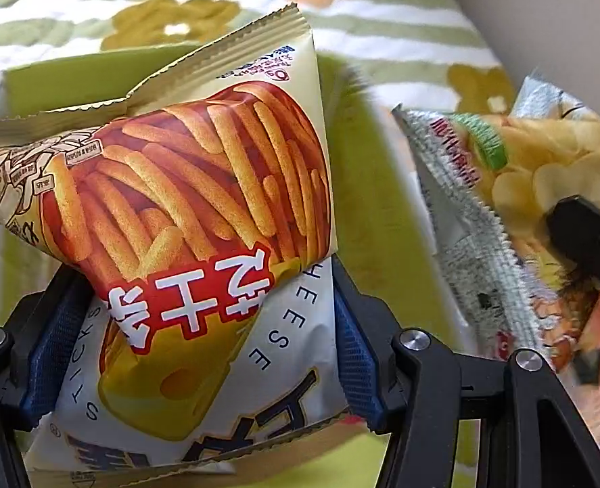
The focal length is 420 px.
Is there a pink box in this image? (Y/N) N
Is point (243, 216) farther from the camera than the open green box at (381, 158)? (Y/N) N
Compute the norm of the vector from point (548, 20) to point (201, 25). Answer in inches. I get 36.9 inches.
